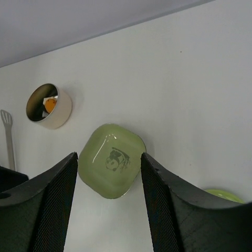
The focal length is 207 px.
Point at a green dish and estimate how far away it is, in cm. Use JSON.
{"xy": [102, 181], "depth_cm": 45.3}
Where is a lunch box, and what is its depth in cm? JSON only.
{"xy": [58, 113], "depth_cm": 52.9}
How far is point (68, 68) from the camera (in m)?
0.648
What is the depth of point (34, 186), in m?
0.085
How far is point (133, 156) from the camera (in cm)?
44.2
